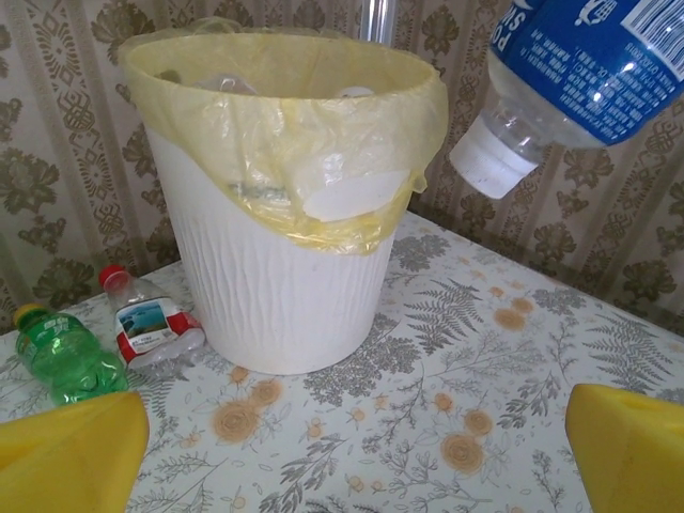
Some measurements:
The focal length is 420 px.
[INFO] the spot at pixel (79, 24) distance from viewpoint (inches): 16.4
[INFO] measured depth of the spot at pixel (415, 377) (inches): 18.3
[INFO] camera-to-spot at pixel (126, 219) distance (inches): 21.4
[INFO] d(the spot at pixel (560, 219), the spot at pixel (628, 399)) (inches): 25.7
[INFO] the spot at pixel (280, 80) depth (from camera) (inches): 19.3
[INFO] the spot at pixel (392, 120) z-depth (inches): 10.9
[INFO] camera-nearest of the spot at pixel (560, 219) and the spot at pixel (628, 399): spot at pixel (628, 399)
